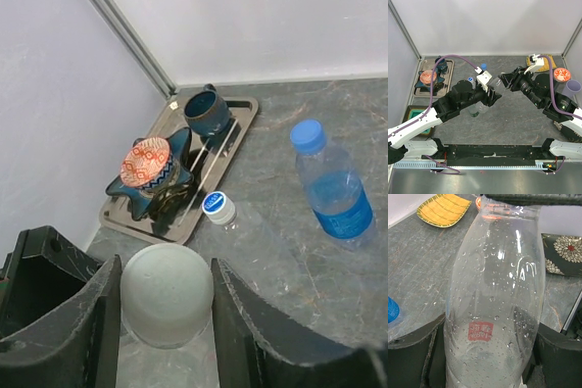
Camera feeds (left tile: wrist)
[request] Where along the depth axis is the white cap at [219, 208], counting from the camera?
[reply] 42.4 cm.
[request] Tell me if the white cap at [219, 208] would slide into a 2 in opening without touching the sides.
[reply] Yes.
